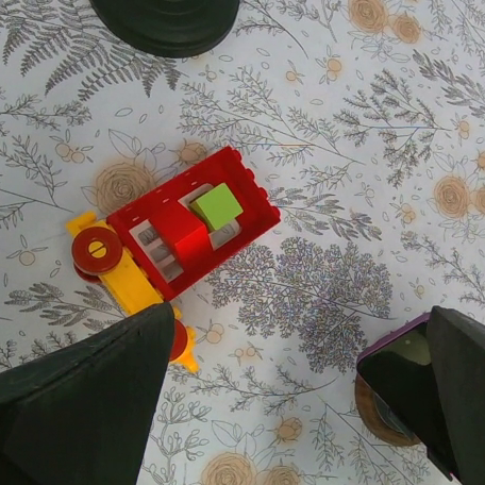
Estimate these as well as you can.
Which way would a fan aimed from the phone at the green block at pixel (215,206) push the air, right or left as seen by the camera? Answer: Left.
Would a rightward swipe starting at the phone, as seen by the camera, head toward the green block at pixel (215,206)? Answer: No.
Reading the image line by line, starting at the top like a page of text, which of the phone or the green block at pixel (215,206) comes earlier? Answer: The green block.
